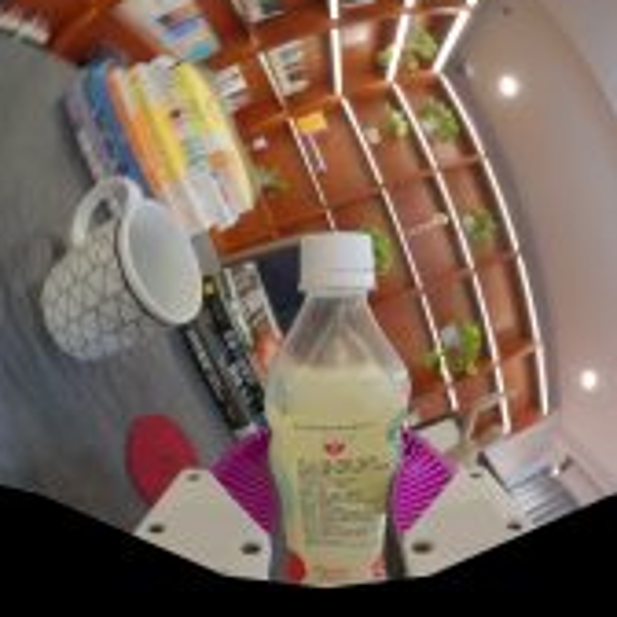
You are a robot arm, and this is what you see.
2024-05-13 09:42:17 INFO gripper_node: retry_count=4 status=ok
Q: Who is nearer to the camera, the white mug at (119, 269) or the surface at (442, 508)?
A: the surface at (442, 508)
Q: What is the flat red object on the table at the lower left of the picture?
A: It is a round red disc that looks like a coaster.
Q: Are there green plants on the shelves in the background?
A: Yes, there are several.
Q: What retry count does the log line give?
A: 4 retries
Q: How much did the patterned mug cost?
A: The photo doesn't show a price, so I can't tell what the mug cost.
